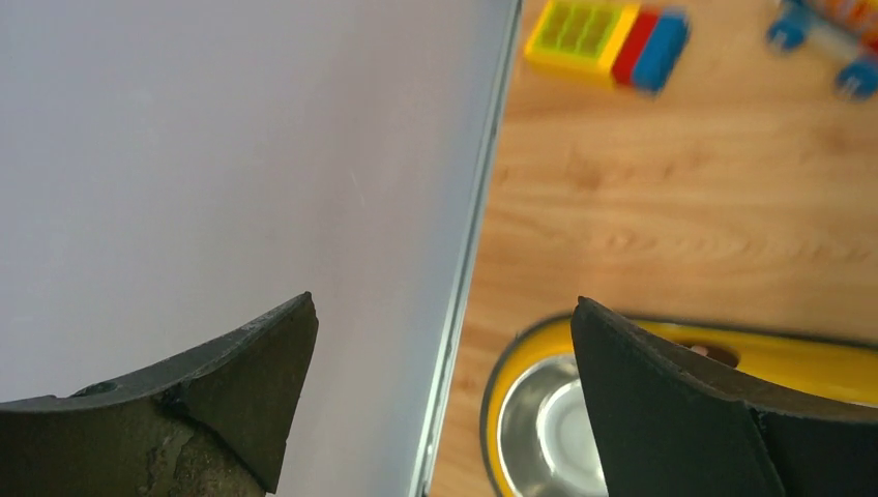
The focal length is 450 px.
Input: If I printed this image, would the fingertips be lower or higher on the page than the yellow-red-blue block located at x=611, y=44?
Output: lower
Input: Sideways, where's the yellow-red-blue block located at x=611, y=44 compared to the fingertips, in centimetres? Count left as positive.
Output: -15.2
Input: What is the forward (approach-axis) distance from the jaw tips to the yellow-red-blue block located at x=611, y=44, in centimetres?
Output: 32.8
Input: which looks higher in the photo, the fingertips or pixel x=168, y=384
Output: the fingertips
